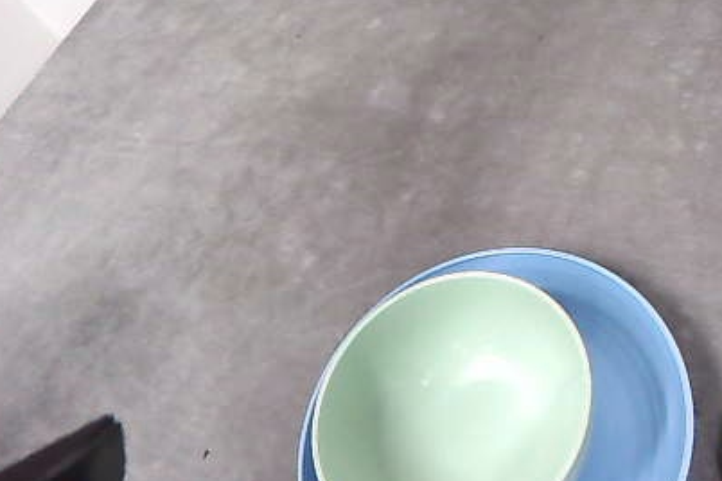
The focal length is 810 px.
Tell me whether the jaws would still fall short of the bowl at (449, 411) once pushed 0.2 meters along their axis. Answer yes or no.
Yes.
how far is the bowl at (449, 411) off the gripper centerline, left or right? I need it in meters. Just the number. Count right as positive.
+0.015
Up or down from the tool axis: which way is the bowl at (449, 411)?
down
